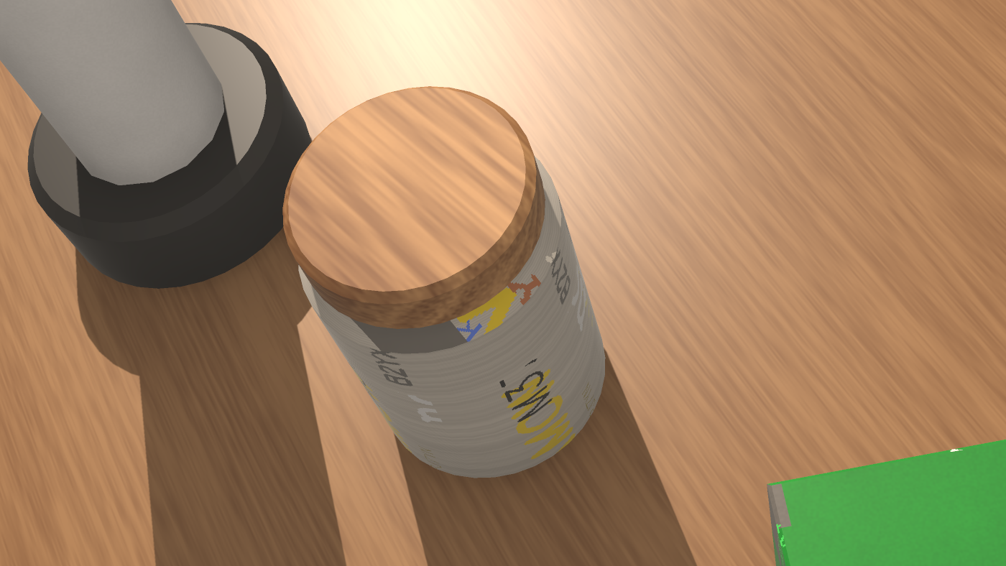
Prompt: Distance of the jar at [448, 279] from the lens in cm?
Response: 29.5 centimeters

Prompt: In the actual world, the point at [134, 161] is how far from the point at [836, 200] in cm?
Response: 20.2 centimeters

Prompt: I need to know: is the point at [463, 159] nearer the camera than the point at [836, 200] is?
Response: yes

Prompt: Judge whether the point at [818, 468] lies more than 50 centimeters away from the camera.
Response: no

